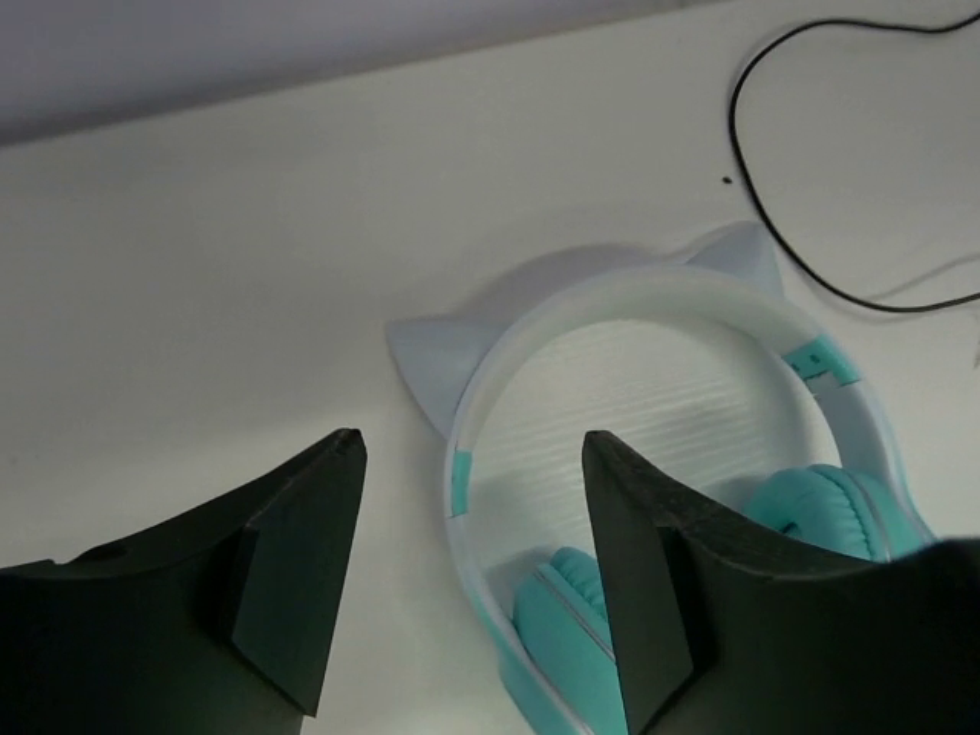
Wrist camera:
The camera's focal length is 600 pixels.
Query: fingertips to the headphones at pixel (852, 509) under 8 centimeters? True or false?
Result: False.
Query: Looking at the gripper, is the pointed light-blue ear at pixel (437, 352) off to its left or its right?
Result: Left.
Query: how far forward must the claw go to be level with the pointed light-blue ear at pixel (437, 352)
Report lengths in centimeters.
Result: About 8.5 centimeters.
